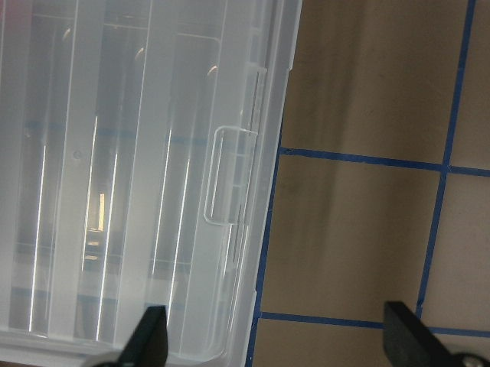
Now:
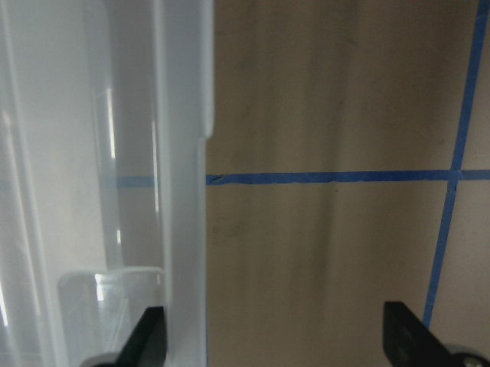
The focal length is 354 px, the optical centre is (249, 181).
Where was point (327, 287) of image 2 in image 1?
[353, 240]
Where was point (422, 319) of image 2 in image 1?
[421, 277]
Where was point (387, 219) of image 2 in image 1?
[398, 194]
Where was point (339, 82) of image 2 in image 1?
[371, 98]
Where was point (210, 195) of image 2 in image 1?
[283, 161]
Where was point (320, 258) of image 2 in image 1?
[350, 217]
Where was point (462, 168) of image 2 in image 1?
[450, 164]
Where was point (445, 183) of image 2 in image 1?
[439, 173]
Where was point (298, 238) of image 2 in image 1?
[336, 200]
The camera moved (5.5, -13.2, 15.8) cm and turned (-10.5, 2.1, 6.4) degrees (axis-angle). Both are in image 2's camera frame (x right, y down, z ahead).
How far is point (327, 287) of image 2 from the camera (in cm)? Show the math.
In image 1: (353, 240)
Lens distortion: small
Without the rotation = (353, 240) rotated by (10.5, -2.1, -6.4) degrees = (340, 163)
Shift in y = 163 - 287 = -124 px
Pixels from centre = 163 - 181 = -18 px
Depth = (focal length · move down - pixels from centre · move ahead) / shift = (354 · (-13.2) - (-18) · 15.8) / (-124) = (-4672.8 - (-284.4)) / (-124) = -4388.4 / (-124) = 35.4 cm
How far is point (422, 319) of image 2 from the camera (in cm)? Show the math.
In image 1: (421, 277)
Lens distortion: small
Without the rotation = (421, 277) rotated by (10.5, -2.1, -6.4) degrees = (407, 191)
Shift in y = 191 - 319 = -128 px
Pixels from centre = 191 - 181 = 10 px
Depth = (focal length · move down - pixels from centre · move ahead) / shift = (354 · (-13.2) - 10 · 15.8) / (-128) = (-4672.8 - 158) / (-128) = -4830.8 / (-128) = 37.7 cm
